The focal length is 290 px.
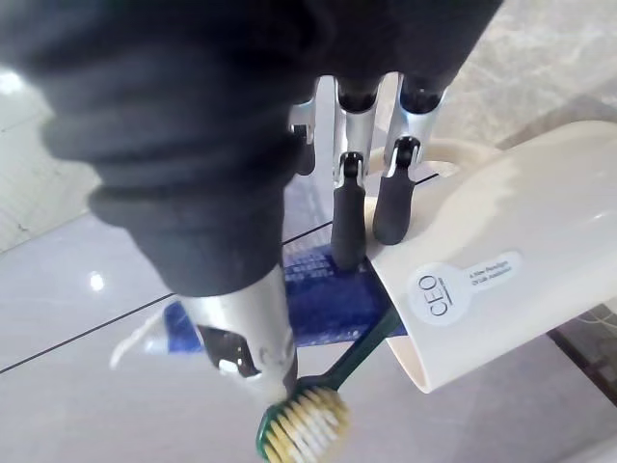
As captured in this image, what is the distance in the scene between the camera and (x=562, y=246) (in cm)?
11.7

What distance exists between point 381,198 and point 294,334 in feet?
0.23

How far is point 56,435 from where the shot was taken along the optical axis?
0.55 m

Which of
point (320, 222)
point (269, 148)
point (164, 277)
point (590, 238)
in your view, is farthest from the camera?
point (320, 222)

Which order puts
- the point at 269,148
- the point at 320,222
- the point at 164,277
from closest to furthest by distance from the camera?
the point at 269,148
the point at 164,277
the point at 320,222

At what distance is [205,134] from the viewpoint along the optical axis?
0.176ft

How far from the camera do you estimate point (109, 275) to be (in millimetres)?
515

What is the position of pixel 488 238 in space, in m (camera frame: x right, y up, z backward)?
(0.078, 0.001, -0.120)

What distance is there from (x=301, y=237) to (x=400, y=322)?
0.41m

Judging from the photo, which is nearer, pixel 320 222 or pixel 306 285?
pixel 306 285

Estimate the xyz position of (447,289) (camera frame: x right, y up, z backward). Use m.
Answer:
(0.058, -0.019, -0.114)

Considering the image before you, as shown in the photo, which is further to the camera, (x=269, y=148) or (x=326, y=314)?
(x=326, y=314)

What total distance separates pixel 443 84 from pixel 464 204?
0.06m

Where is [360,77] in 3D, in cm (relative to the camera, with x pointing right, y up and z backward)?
(1.4, 3.7, -6.6)

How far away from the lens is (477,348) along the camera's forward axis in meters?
0.12

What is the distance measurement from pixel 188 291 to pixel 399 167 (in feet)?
0.30

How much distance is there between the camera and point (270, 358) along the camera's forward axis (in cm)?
10.3

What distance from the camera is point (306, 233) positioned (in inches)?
21.23

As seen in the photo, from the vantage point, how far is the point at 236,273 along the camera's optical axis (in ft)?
0.27

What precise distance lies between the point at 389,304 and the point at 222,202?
0.10 meters

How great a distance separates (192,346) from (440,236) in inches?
4.54

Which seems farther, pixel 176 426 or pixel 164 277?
pixel 176 426

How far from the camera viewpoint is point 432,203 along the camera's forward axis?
0.14m
